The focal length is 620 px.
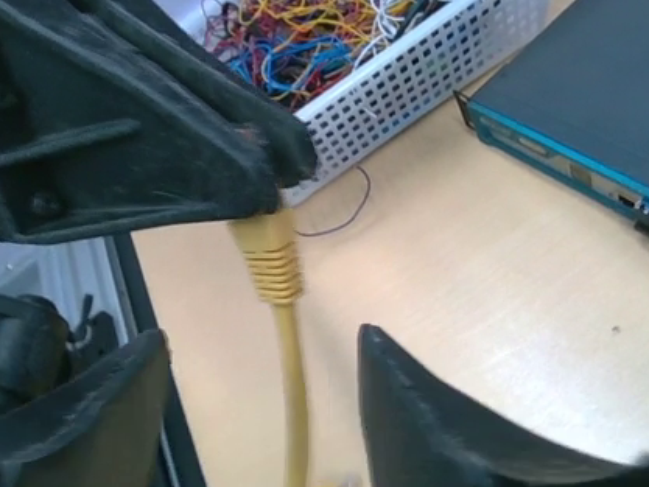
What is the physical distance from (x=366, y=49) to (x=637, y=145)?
19.6cm

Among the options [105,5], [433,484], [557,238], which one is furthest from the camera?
[557,238]

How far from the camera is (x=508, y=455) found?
74 mm

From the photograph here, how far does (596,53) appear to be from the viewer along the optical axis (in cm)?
44.2

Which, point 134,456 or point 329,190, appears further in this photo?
point 329,190

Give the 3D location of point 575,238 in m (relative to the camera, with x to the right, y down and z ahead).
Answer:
(0.167, -0.003, 0.421)

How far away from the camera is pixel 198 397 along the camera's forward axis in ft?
1.593

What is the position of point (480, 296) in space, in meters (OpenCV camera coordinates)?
(0.106, 0.037, 0.429)

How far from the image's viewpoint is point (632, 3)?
45.3 centimetres

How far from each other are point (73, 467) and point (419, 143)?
0.479 metres

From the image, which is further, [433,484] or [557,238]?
[557,238]

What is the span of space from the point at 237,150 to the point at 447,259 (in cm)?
34.5

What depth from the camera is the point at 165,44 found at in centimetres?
14.4

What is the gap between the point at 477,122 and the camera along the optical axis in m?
0.481

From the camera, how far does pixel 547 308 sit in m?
0.403

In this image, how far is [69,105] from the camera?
14.9 cm

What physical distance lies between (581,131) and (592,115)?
0.043 ft

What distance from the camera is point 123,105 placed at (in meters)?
0.139

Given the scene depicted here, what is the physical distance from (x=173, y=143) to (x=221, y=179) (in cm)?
1.4

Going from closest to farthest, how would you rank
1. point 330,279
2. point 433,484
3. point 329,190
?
1. point 433,484
2. point 330,279
3. point 329,190

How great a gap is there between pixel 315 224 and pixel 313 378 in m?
0.141

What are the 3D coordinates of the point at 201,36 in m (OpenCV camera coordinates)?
(-0.125, -0.209, 0.619)

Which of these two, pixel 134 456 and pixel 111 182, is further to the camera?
pixel 111 182
